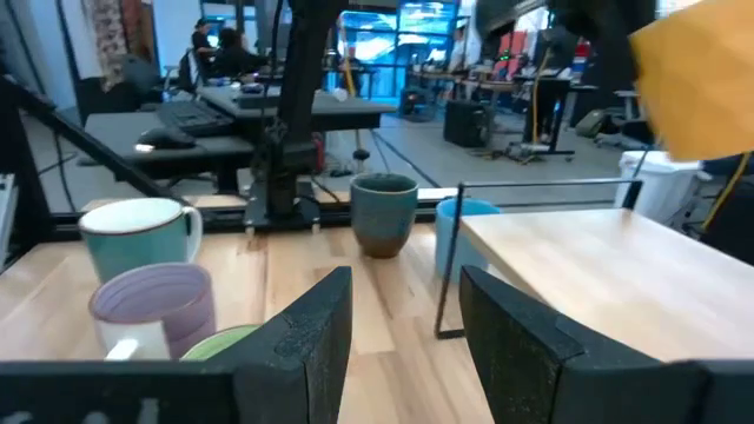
- Looking at the wrist camera feed, what's the up/down separation between the pale purple mug located at <139, 330> and the gripper's pointing line?
[A] up by 4.6 in [B] down by 4.6 in
- [B]
- How far ahead of the fingertips is the dark mug located at <389, 211>, measured along the gripper's pointing direction?
[A] 15.8 in [B] 5.1 in [C] 2.9 in [D] 9.0 in
- [A]
- Which way is the blue mug located at <134, 233> from the fingertips, left or right, and how far?
[A] left by 9.5 in [B] right by 9.5 in
- [A]
- Sideways move to line up with the white handle located at <192, 242>, please.
[A] left by 9.2 in [B] right by 9.2 in
- [A]
- Identify whether the pale purple mug located at <139, 330> is left or right of the gripper in the image.
[A] right [B] left
- [B]
- How far does the hand have to reach forward to get level with the blue mug located at <134, 233>?
[A] 40.8 in [B] 19.7 in [C] 4.6 in [D] 9.5 in
- [D]
